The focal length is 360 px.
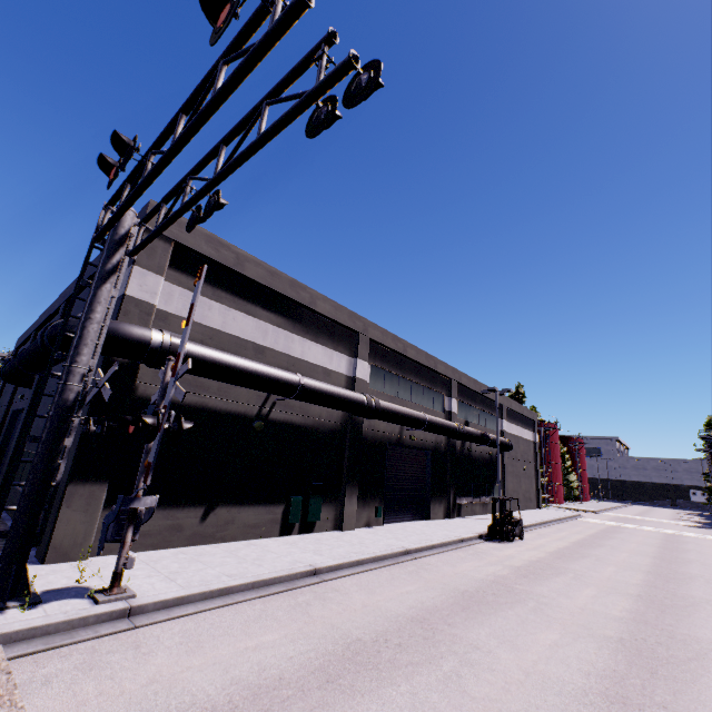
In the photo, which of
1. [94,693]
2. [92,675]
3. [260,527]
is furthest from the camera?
[260,527]

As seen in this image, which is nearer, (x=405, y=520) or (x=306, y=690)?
(x=306, y=690)

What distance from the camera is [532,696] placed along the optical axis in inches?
225

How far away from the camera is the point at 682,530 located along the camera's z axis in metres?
33.8

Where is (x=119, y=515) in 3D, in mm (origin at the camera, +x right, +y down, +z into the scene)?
(-5131, 3465, 7727)

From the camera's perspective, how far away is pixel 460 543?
57.0ft

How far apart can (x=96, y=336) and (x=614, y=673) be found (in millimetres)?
12764

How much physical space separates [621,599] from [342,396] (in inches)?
461

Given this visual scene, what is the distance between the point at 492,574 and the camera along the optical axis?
12.6m

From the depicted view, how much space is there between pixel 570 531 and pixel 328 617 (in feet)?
82.6

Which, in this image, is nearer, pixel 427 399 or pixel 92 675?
pixel 92 675

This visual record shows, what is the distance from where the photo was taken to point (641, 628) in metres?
8.96

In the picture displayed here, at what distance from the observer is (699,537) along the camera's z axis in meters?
28.8

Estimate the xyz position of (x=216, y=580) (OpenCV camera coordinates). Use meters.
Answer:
(-3.49, 5.60, 8.89)

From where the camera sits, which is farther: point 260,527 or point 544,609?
point 260,527

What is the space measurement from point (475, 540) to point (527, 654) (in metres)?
12.4

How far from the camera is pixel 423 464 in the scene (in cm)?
2373

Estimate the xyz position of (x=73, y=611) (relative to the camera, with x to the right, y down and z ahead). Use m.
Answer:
(-5.21, 4.71, 6.57)

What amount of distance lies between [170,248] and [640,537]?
34445mm

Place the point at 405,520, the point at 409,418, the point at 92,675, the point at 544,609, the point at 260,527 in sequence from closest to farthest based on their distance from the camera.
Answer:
the point at 92,675 → the point at 544,609 → the point at 260,527 → the point at 409,418 → the point at 405,520

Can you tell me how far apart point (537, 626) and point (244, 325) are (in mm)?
13105

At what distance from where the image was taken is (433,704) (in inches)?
209

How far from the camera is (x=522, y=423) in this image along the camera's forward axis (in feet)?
131
